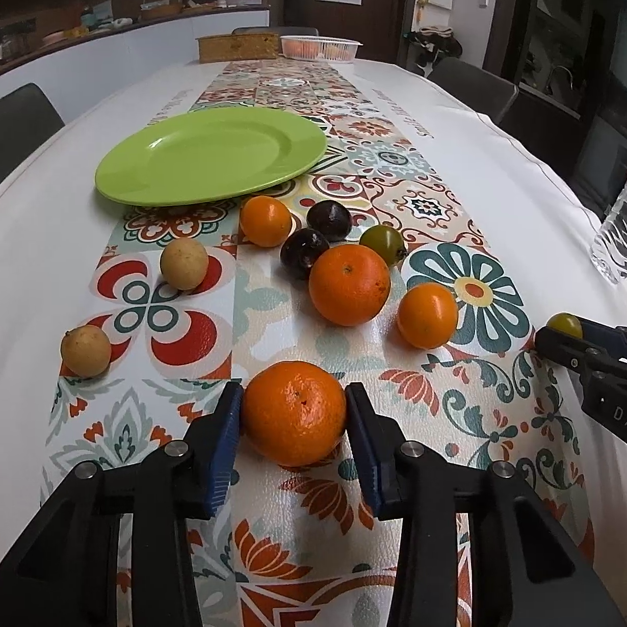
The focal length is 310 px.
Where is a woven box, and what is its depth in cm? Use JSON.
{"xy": [237, 47], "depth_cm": 71.4}
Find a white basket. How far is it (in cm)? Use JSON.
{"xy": [320, 49], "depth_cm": 72.0}
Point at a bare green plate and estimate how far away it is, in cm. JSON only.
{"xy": [210, 152], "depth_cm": 27.2}
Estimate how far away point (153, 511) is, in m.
0.052
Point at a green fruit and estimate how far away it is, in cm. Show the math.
Pixel: (382, 242)
Edge pixels: (368, 229), (403, 256)
Size in the image = √((403 − 368)² + (256 − 229)²) = 44 px
Real size ≈ 2.6 cm
Distance = focal length × real size ÷ size in the image = 310 × 2.6 ÷ 44 = 18.3 cm
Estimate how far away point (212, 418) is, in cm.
9.1
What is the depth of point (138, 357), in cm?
14.7
